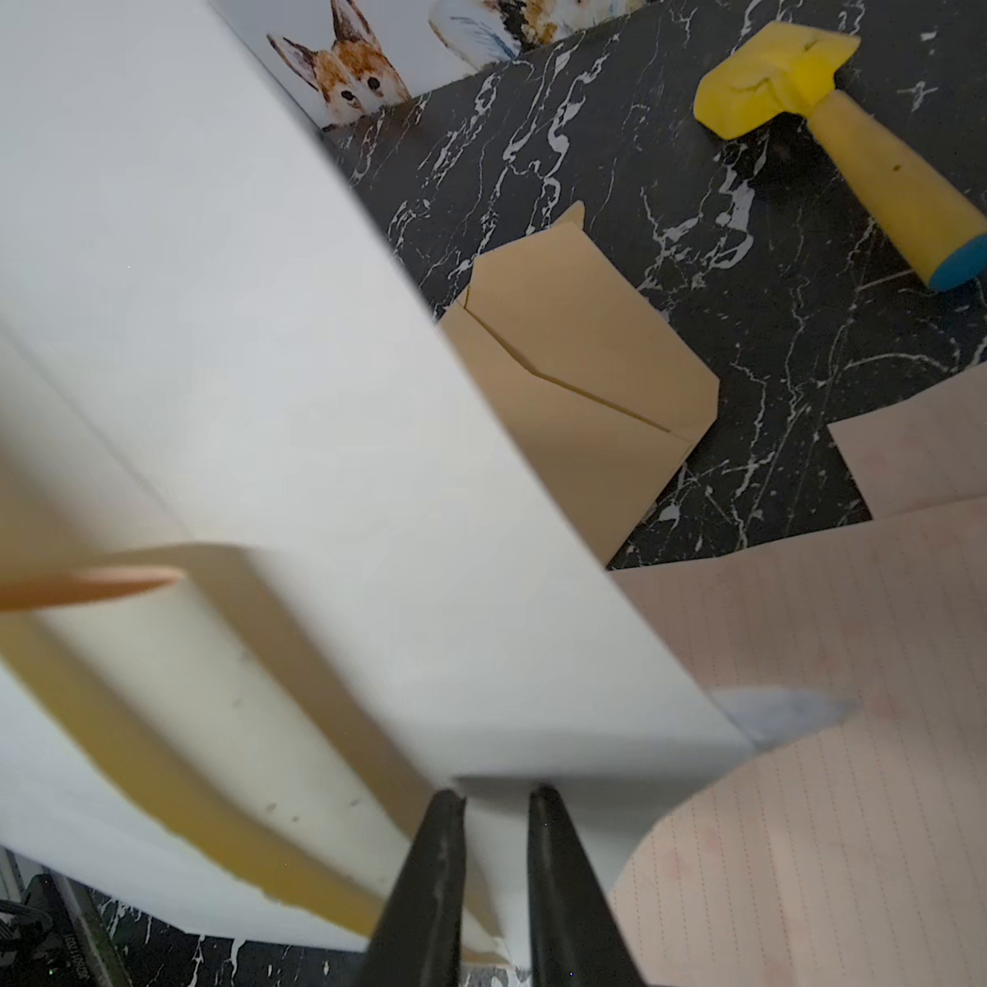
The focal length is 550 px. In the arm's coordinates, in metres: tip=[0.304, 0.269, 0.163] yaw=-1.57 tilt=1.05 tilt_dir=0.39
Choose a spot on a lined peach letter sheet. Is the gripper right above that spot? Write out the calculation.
Lined peach letter sheet: pixel (967, 841)
Spot straight below the gripper: (512, 814)
Offset right in the image ≈ 0.072 m
Offset up in the image ≈ -0.006 m
Image right, in the arm's axes = (cos(yaw), sin(yaw)) = (cos(-1.57), sin(-1.57)) = (0.001, -1.000)
Image up, in the arm's axes = (-sin(yaw), cos(yaw)) = (1.000, 0.001)
Move = offset right * image right + offset up * image up = 0.072 * (0.001, -1.000) + (-0.006) * (1.000, 0.001) = (-0.006, -0.072) m
Goal = tip + move = (0.304, 0.269) + (-0.006, -0.072) = (0.298, 0.197) m
Distance to move = sqrt((-0.006)^2 + (-0.072)^2) = 0.072 m
Lined up (within 0.02 m)? 0.072 >= 0.02, so no
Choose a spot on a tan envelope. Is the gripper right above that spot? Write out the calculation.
Tan envelope: pixel (600, 392)
Spot straight below the gripper: (512, 814)
Offset right in the image ≈ -0.030 m, after correcting for the viewing angle (in raw pixels, the point is right of the landing spot)
Offset up in the image ≈ 0.186 m
Image right, in the arm's axes = (cos(yaw), sin(yaw)) = (cos(-1.57), sin(-1.57)) = (0.001, -1.000)
Image up, in the arm's axes = (-sin(yaw), cos(yaw)) = (1.000, 0.001)
Move = offset right * image right + offset up * image up = -0.030 * (0.001, -1.000) + 0.186 * (1.000, 0.001) = (0.186, 0.030) m
Goal = tip + move = (0.304, 0.269) + (0.186, 0.030) = (0.490, 0.299) m
Distance to move = sqrt(0.186^2 + 0.030^2) = 0.188 m
Lined up (within 0.02 m)? 0.188 >= 0.02, so no
